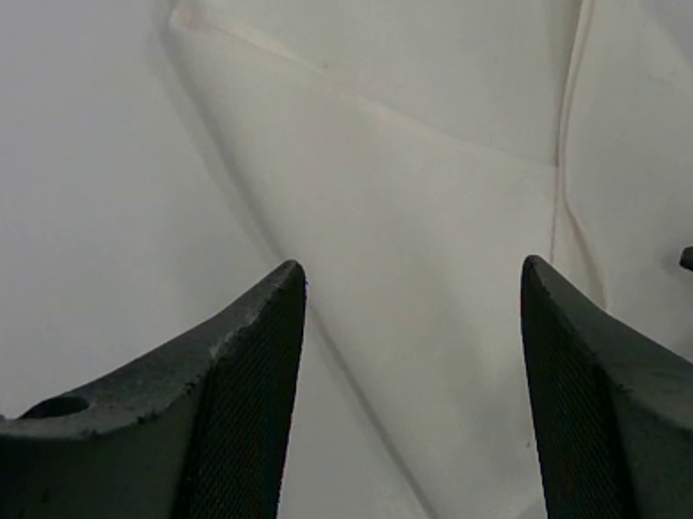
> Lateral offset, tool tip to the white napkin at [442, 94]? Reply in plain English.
Probably 1.6 centimeters to the right.
